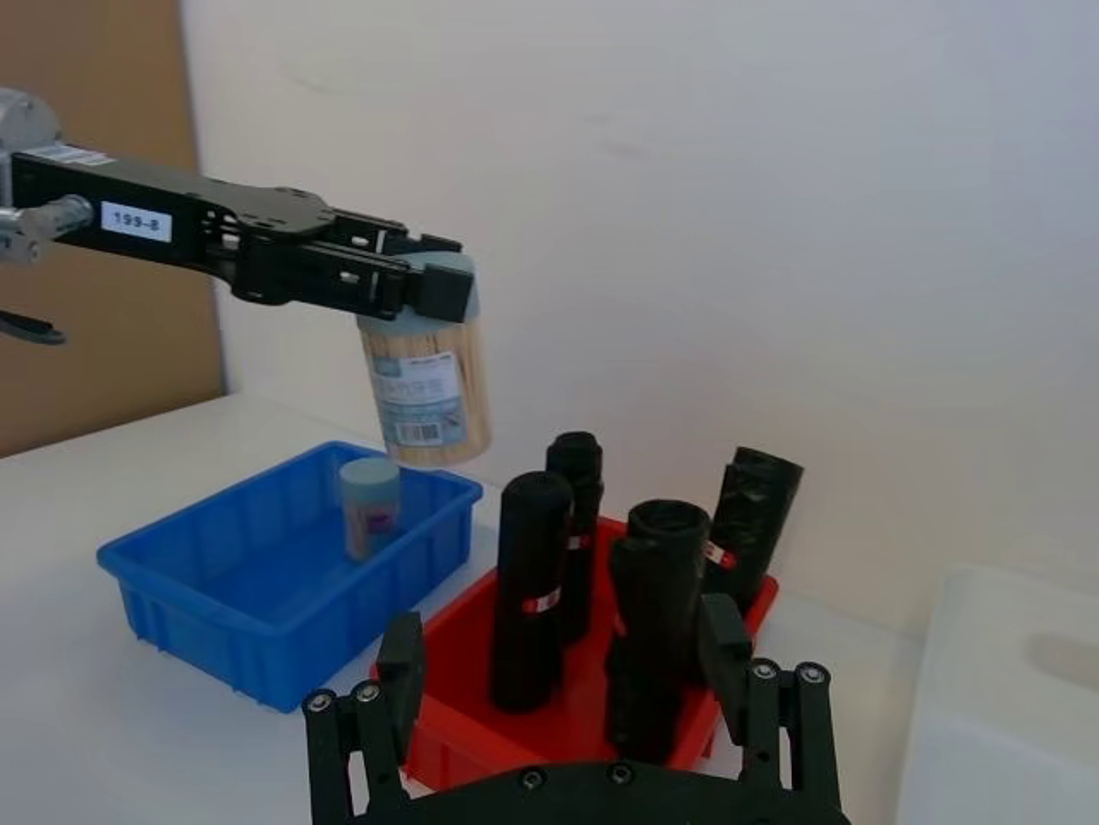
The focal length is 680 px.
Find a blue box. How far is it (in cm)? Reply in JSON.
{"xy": [242, 583], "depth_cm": 54.6}
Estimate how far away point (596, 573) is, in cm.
54.3
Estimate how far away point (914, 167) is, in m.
0.440
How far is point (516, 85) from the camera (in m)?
0.576
